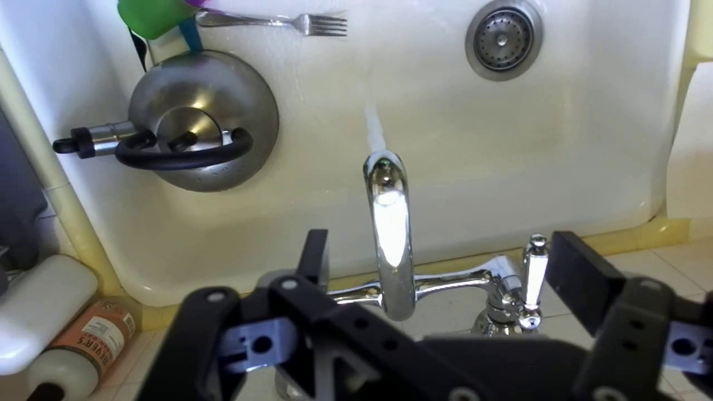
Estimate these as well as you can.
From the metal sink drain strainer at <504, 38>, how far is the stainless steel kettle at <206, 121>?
16.8 inches
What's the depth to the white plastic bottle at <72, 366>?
17.0 inches
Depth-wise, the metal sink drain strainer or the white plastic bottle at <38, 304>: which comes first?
the white plastic bottle
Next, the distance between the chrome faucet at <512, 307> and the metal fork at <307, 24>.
17.5 inches
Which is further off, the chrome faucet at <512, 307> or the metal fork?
the metal fork
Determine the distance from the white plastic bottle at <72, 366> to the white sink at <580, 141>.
28.0 inches
